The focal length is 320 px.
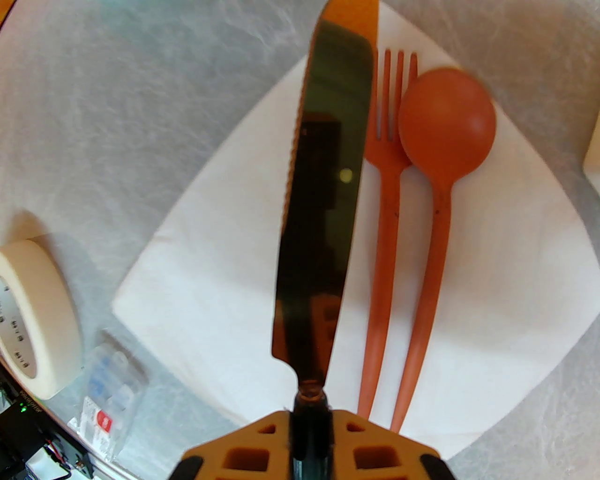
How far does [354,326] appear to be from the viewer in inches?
5.21

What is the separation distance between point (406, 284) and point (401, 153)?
5.3 centimetres

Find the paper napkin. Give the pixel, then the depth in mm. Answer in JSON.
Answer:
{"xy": [210, 281], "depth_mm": 139}

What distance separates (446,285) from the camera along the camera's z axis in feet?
0.402

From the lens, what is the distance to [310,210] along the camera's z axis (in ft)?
0.215

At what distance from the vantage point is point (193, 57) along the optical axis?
0.390ft

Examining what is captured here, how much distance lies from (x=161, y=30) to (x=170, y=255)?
12.2cm

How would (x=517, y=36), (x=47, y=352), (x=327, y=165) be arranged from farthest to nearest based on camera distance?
1. (x=47, y=352)
2. (x=517, y=36)
3. (x=327, y=165)

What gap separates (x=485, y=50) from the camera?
9.8 centimetres

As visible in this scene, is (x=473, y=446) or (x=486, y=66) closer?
(x=486, y=66)

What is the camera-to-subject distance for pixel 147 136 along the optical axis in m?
0.130

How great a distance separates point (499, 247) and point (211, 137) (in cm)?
13.4

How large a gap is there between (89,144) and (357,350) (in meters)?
0.181

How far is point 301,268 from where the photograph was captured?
69 mm

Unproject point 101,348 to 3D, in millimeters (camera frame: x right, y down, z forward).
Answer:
(-124, 56, 155)

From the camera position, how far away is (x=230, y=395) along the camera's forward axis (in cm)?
15.2

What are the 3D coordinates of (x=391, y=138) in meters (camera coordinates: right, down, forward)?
(0.033, -0.045, 0.111)

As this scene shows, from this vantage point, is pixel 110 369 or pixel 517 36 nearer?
pixel 517 36
